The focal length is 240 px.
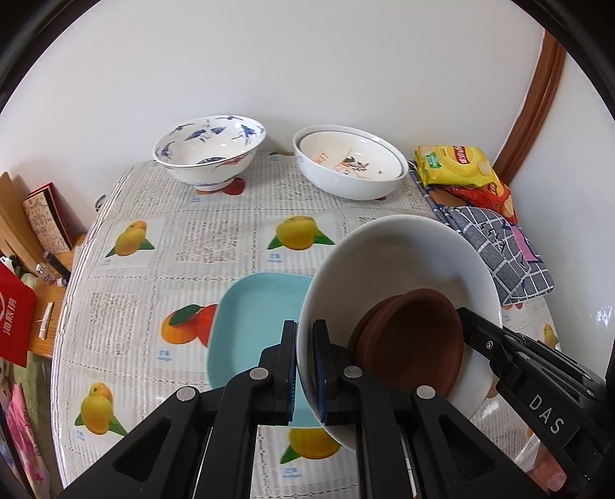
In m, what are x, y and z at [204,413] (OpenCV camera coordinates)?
(-0.032, 0.047, 0.061)

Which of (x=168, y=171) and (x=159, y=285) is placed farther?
(x=168, y=171)

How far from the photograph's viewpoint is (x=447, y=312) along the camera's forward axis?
110 millimetres

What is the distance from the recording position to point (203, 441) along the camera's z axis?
0.186ft

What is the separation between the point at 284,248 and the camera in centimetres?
29.6

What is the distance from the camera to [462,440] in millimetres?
44

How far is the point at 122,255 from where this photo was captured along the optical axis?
0.261 meters

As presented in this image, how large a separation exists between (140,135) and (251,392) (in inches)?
20.64

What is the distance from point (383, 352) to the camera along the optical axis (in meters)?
0.114

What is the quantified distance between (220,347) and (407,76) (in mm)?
546

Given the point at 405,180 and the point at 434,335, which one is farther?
the point at 405,180

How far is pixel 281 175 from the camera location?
15.42 inches

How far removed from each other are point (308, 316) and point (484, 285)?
10.8 centimetres

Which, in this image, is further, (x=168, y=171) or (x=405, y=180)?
(x=405, y=180)

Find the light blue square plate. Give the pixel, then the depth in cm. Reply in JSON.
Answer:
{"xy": [254, 325], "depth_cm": 22.7}

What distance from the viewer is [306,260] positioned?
0.295 m

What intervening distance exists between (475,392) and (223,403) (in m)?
0.131

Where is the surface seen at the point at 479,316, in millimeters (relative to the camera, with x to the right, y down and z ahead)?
(102, 29, 108)
